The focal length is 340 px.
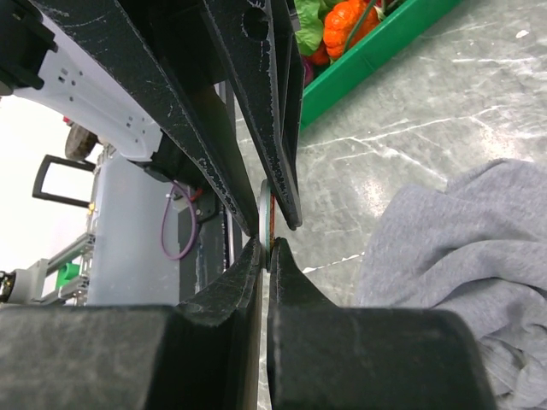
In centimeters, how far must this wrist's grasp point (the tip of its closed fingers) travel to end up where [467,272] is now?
17.9

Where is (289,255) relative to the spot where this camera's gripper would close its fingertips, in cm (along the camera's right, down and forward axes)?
(0.9, 0.0, -3.0)

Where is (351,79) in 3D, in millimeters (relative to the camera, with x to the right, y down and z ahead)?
(99, -172, 463)

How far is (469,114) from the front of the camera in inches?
14.53

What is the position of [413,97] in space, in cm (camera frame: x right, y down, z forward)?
(16.7, -13.2, 42.0)

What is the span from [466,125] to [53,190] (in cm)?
145.3

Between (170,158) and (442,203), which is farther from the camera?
(170,158)

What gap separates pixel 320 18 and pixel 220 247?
382 millimetres

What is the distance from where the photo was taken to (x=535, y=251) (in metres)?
0.25

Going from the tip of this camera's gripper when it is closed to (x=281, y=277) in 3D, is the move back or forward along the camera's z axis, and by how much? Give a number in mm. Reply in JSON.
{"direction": "back", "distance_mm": 53}

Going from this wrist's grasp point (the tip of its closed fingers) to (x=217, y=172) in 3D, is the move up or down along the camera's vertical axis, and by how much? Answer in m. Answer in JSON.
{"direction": "up", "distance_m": 0.030}

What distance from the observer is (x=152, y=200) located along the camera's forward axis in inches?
30.14

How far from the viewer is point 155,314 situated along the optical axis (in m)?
0.03

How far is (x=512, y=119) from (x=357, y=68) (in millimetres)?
197

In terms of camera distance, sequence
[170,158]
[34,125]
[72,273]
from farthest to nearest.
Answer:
[34,125], [72,273], [170,158]

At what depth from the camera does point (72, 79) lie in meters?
0.39

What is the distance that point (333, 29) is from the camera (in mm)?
446

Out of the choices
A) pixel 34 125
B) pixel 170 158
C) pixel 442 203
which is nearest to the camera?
pixel 442 203

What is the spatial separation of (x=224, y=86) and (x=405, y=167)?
455 millimetres

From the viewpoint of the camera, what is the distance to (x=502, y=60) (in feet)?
1.19

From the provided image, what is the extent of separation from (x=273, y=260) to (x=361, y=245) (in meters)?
0.31

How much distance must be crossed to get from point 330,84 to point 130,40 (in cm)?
39.5

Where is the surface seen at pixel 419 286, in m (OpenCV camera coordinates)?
(0.117, 0.070, 0.282)

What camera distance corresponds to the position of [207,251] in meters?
0.58

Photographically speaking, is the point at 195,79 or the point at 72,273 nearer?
the point at 195,79

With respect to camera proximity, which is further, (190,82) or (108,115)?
(108,115)

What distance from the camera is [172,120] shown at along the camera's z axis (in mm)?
114
